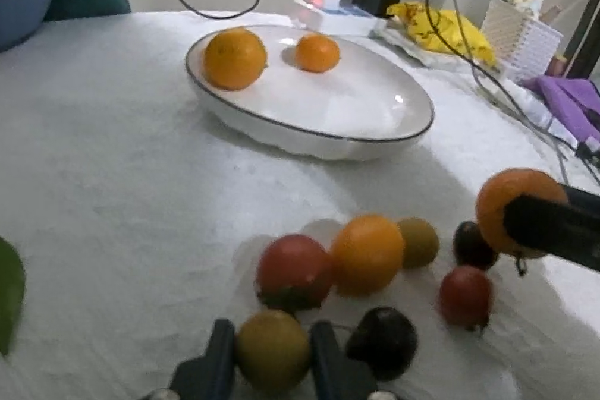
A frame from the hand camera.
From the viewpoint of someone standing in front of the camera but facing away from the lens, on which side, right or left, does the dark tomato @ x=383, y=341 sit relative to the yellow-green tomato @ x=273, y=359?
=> Right.
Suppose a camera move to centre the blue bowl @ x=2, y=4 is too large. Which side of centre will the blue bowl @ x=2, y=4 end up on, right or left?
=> Right.
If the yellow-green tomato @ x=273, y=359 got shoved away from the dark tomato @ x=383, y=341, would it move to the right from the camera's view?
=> No.
